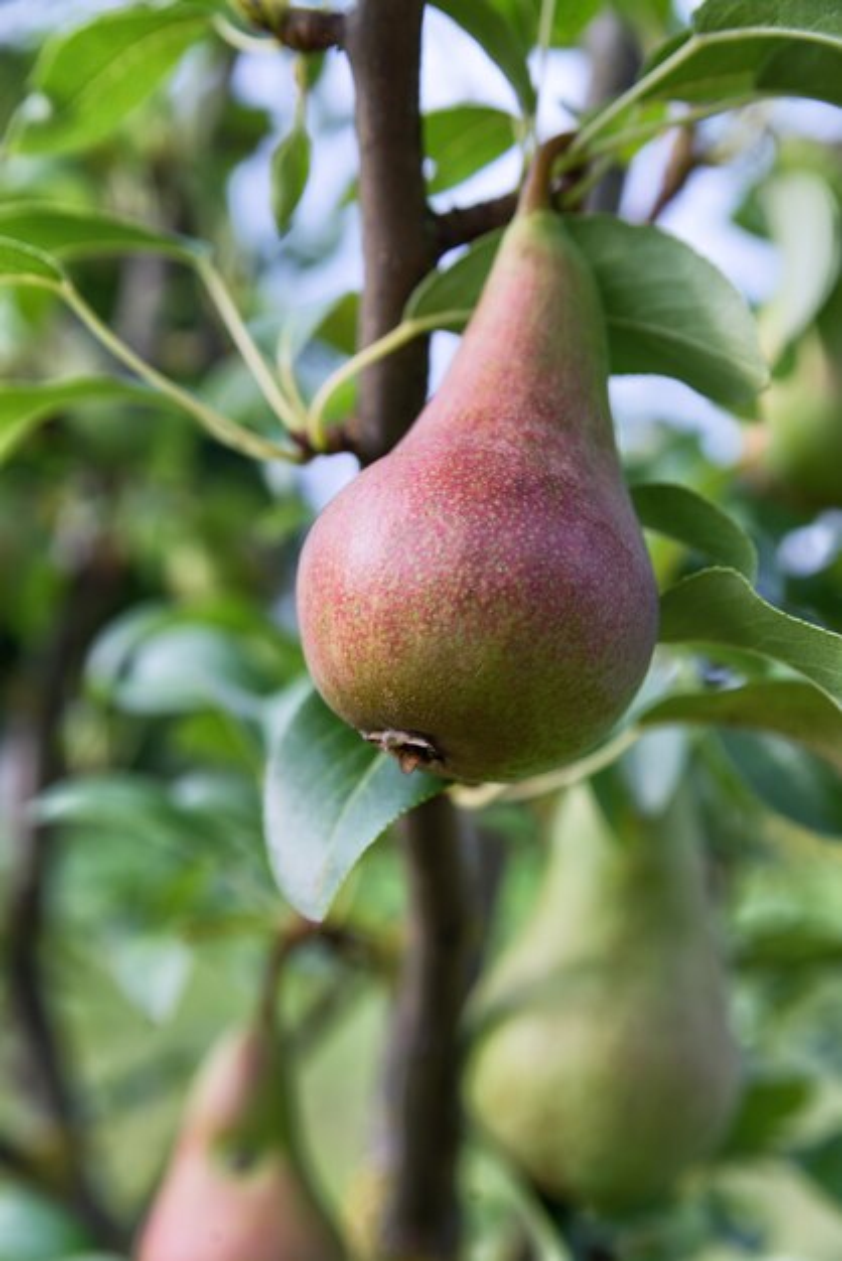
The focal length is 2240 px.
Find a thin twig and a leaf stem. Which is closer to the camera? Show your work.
Thin twig: pixel (677, 170), depth ≈ 57.0 cm
Leaf stem: pixel (174, 389), depth ≈ 44.5 cm
Comparison: 44.5 < 57.0
Closer to the camera: leaf stem
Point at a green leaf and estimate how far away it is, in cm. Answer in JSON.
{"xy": [635, 305], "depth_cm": 41.3}
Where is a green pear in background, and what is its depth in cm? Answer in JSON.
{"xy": [611, 1018], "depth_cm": 58.3}
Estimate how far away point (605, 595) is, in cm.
35.4
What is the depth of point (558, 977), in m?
0.597
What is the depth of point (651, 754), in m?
0.539
